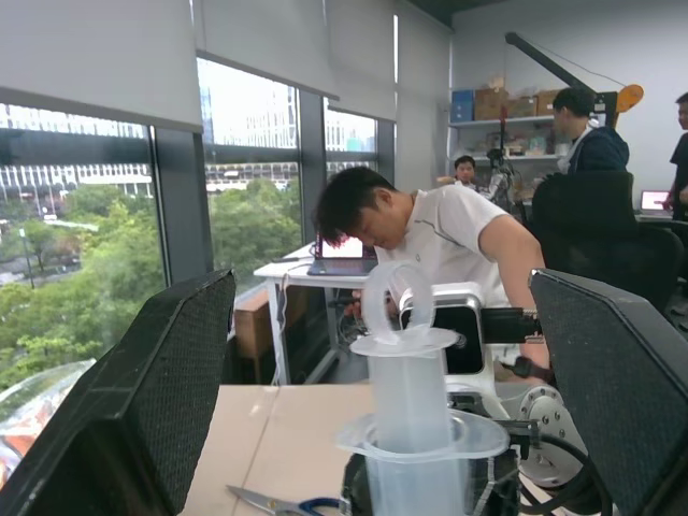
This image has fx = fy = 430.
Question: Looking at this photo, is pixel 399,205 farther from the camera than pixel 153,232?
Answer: no

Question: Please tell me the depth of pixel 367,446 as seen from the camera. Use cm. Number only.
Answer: 12.7

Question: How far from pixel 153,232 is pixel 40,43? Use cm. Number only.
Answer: 68.0

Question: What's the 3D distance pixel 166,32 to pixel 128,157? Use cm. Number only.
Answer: 39.4

